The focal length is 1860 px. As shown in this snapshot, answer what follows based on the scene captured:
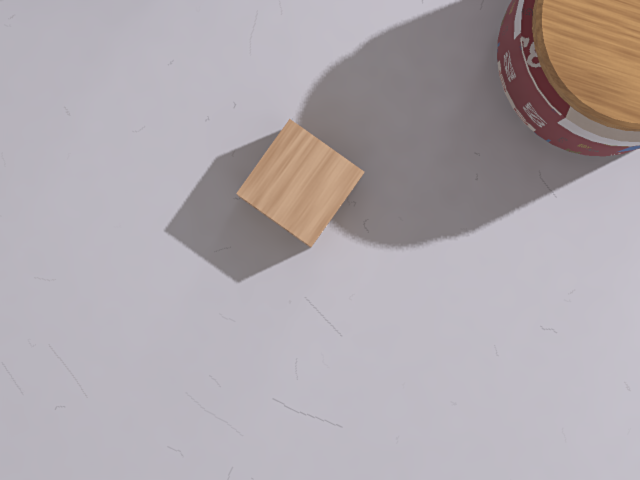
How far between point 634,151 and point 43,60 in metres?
0.26

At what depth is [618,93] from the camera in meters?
0.70

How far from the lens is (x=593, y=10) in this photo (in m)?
0.70

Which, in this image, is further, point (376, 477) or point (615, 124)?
point (376, 477)

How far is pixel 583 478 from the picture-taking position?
0.81 metres

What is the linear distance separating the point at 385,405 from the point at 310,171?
0.11 meters

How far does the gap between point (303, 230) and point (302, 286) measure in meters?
0.04

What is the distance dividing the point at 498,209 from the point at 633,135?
0.11 metres

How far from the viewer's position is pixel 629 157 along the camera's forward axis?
814 millimetres

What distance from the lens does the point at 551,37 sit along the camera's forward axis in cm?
69.9

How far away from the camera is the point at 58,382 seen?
81.0cm

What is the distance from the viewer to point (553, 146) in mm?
813

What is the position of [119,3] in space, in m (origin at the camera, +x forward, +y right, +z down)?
(0.813, -0.088, -0.104)

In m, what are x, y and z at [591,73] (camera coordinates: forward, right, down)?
(0.699, 0.102, -0.063)

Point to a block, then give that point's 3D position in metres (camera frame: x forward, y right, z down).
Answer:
(300, 183), at (0.774, -0.008, -0.024)

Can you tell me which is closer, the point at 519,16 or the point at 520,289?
the point at 519,16

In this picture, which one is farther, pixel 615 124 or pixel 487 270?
pixel 487 270

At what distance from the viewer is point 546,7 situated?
70.0 cm
